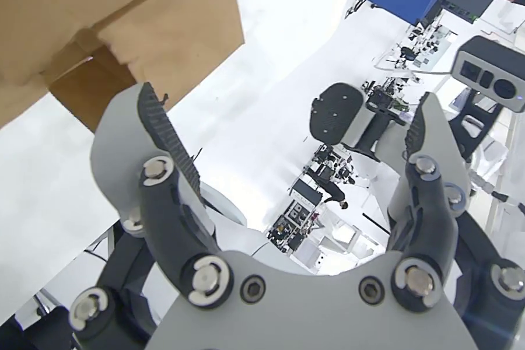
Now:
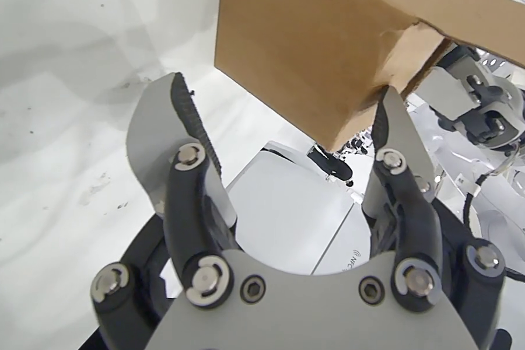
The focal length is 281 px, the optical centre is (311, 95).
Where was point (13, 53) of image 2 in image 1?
out of view
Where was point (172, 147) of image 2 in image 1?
moved
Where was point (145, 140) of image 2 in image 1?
moved
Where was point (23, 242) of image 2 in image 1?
out of view
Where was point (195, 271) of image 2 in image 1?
on the gripper
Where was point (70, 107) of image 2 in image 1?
out of view
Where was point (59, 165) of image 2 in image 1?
out of view
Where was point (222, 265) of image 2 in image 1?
on the gripper
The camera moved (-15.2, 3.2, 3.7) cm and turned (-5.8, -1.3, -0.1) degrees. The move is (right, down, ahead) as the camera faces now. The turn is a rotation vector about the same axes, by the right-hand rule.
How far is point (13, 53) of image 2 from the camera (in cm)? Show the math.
Match in image 1: out of view, so can't triangulate
Depth ≈ 7.0 cm
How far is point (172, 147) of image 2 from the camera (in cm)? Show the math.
Match in image 1: it moved, so can't triangulate
Depth ≈ 8.6 cm
